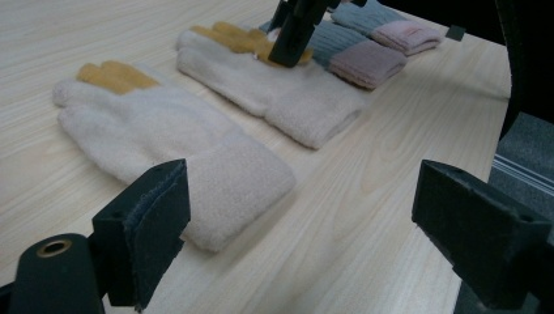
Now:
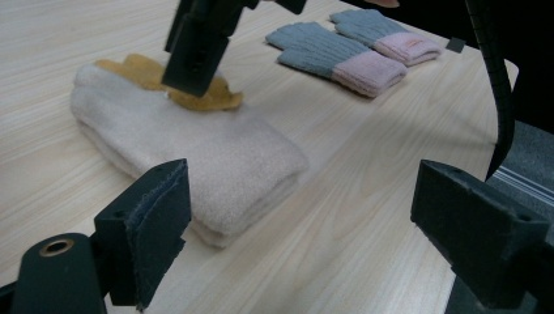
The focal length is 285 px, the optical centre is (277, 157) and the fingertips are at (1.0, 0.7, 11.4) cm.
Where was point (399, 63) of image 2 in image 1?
[398, 52]
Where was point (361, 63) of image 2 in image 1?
[359, 53]
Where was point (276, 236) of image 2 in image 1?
[273, 238]
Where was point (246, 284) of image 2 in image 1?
[242, 291]
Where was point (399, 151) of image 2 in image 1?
[400, 144]
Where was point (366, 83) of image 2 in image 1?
[364, 74]
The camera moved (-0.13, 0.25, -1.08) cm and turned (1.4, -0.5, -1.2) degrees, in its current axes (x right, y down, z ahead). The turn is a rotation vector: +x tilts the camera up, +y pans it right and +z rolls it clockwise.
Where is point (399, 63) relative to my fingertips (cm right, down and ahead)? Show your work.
Same point in image 1: (398, 52)
Lens distortion: small
Without the rotation = (398, 52) rotated by (-1.4, 0.5, 1.2) degrees = (402, 62)
Shift in x = 402 − 399 = 3 px, too small to triangulate
Depth ≈ 30.7 cm
Right of the camera ≈ 13.3 cm
Down from the camera ≈ -10.2 cm
Offset = (right, down, depth) − fingertips = (13.3, -10.2, 30.7) − (1.0, 0.7, 11.4) = (12.3, -10.9, 19.3) cm
Between the fingers? no
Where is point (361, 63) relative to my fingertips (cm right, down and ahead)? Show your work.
Same point in image 1: (359, 53)
Lens distortion: small
Without the rotation = (359, 53) rotated by (-1.4, 0.5, 1.2) degrees = (363, 62)
Shift in x = 363 − 361 = 2 px, too small to triangulate
Depth ≈ 29.9 cm
Right of the camera = (x − centre x) × depth ÷ focal length = (361 − 277) × 29.9 ÷ 285 = 8.8 cm
Down from the camera = (y − centre y) × depth ÷ focal length = (63 − 157) × 29.9 ÷ 285 = -9.9 cm
Offset = (right, down, depth) − fingertips = (8.8, -9.9, 29.9) − (1.0, 0.7, 11.4) = (7.8, -10.6, 18.5) cm
Between the fingers? no
